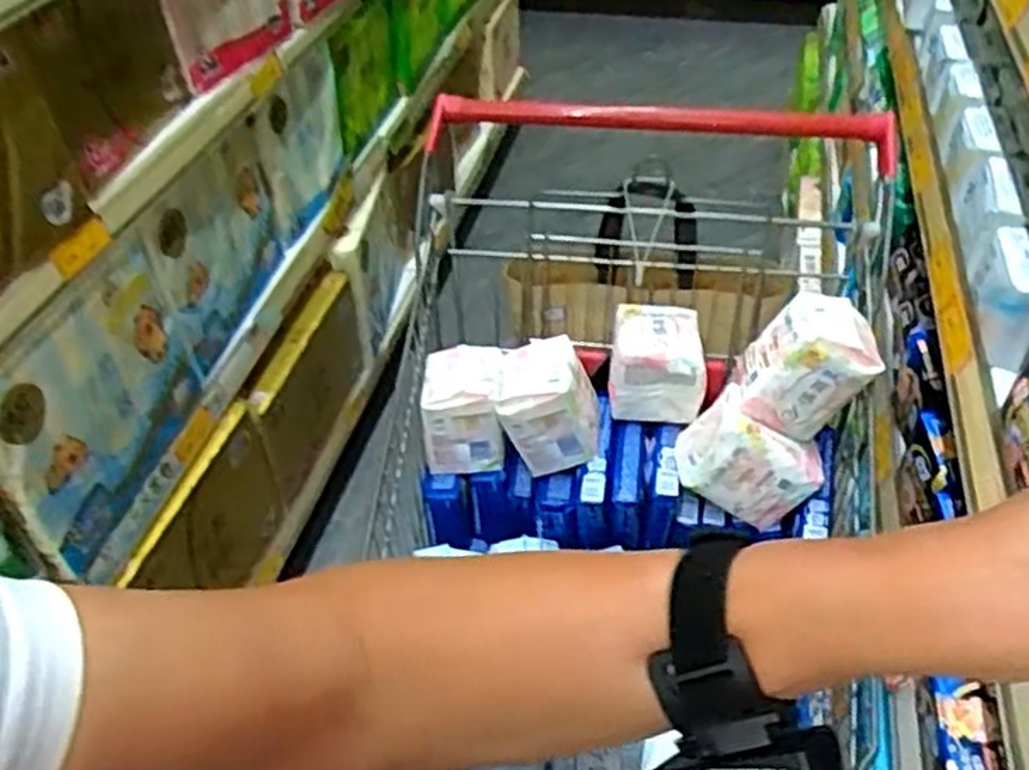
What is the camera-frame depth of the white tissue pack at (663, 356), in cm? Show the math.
Edges: (657, 305), (657, 422)
Real size parallel to the image plane ≈ 13.6 cm
Size in pixels = 422 - 305 = 117 px
Focal length ≈ 870 px
Distance = focal length × real size / size in pixels = 870 × 13.6 / 117 = 101.1 cm
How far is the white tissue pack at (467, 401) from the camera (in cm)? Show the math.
Edges: (460, 345), (463, 474)
Real size parallel to the image plane ≈ 15.2 cm
Size in pixels = √((463 - 460)² + (474 - 345)²) = 129 px
Distance = focal length × real size / size in pixels = 870 × 15.2 / 129 = 102.5 cm
